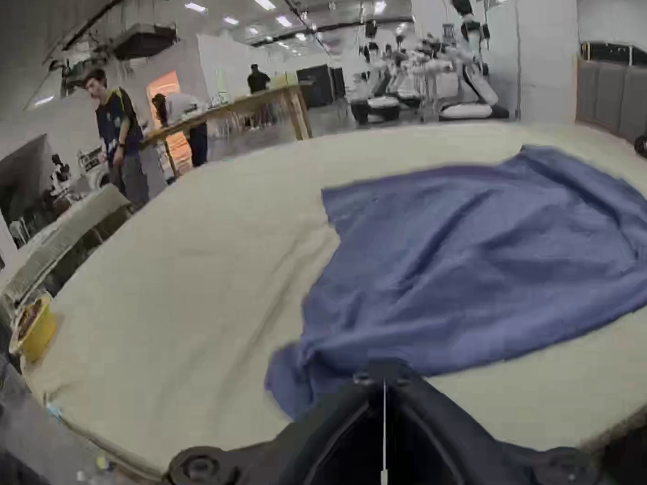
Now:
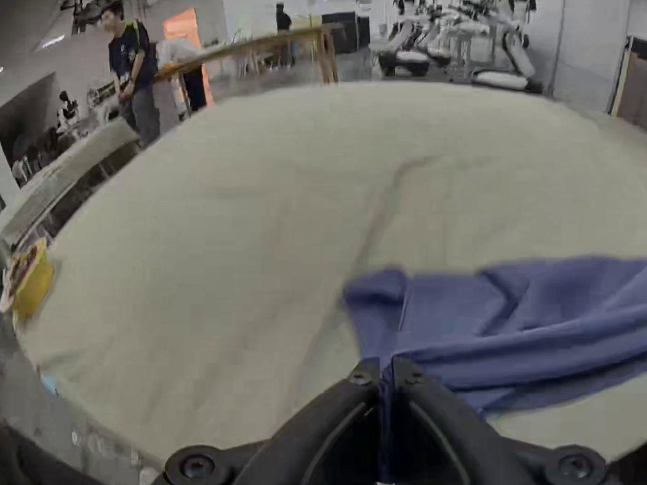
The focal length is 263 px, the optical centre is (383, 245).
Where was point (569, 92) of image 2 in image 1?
[537, 110]
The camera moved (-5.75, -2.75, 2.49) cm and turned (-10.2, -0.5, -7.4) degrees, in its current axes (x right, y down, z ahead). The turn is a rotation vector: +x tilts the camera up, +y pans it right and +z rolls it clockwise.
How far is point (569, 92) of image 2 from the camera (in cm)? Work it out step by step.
In image 1: (537, 110)
Lens distortion: too large to triangulate
Depth by eye: about 224.3 cm
